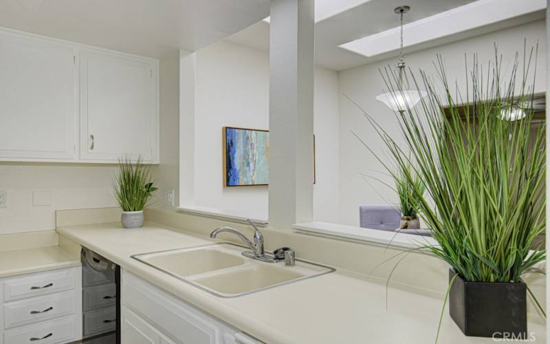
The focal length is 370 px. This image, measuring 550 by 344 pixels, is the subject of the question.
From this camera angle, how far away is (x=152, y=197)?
2834 mm

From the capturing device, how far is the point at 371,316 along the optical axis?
1.02 metres

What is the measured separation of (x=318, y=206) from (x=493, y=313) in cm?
346

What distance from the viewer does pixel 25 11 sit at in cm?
195

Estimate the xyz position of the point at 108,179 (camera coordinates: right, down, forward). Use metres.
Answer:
(-1.24, 0.05, 2.80)

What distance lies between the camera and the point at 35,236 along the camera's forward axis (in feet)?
8.16

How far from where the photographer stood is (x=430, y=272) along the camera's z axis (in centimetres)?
121

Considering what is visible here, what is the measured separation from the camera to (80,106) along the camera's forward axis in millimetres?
2410

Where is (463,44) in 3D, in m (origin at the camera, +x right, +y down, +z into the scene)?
(1.75, -1.18, 3.46)

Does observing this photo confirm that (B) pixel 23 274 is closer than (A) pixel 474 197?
No

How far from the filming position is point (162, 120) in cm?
274

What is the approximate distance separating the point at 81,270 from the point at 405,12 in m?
2.83

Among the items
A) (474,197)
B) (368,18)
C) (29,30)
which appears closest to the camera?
(474,197)

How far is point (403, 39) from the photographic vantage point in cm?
360

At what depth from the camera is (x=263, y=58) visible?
3.79 m

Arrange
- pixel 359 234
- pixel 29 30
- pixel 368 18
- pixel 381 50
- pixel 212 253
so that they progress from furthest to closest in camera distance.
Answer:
pixel 381 50, pixel 368 18, pixel 29 30, pixel 212 253, pixel 359 234

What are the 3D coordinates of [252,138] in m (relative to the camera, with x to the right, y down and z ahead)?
(-0.22, -0.32, 3.63)

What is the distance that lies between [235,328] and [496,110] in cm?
89

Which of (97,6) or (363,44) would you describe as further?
(363,44)

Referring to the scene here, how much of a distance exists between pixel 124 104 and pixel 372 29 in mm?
2103

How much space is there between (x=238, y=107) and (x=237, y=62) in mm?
432

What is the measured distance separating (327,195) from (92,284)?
2900 mm

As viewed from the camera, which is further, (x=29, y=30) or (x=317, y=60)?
(x=317, y=60)
